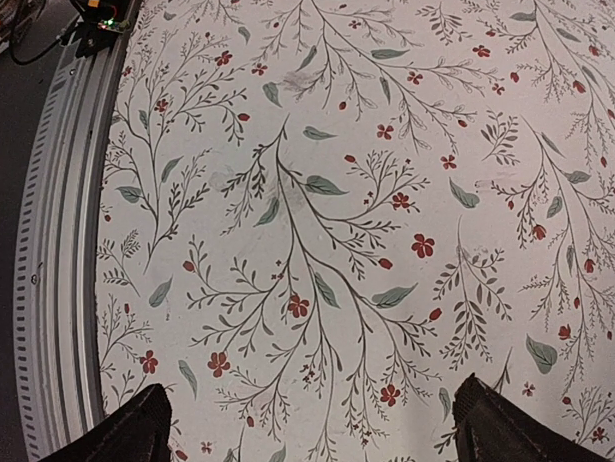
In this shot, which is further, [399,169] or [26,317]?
[26,317]

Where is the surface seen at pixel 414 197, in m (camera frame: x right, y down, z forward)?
(0.077, -0.024, 0.236)

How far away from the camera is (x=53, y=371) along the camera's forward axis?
250mm

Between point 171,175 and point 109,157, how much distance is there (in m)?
0.088

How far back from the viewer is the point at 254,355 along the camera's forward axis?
0.227 m

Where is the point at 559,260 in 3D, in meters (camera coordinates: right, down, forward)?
(0.187, 0.022, 0.205)

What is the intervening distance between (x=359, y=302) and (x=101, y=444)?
7.35 inches

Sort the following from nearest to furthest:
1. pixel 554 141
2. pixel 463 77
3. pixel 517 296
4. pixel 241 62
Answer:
pixel 517 296 → pixel 554 141 → pixel 463 77 → pixel 241 62

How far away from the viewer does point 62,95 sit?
1.128 ft

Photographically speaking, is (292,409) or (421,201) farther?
(421,201)

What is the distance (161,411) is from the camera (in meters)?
0.087

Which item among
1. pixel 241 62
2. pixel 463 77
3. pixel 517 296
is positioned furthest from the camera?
pixel 241 62

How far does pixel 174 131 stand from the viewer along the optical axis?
289 millimetres

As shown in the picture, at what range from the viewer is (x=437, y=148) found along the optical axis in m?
0.242

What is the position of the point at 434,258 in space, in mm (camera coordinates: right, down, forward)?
(87, 19, 223)

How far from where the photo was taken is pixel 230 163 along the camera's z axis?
0.269 meters

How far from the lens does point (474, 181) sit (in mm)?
231

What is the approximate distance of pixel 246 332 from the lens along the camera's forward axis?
232 mm

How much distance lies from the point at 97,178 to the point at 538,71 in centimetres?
43.9

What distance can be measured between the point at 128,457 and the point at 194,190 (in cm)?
22.7

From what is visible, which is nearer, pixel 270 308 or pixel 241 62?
pixel 270 308

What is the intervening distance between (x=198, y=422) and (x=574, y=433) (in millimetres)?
287

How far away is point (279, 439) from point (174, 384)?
3.55 inches
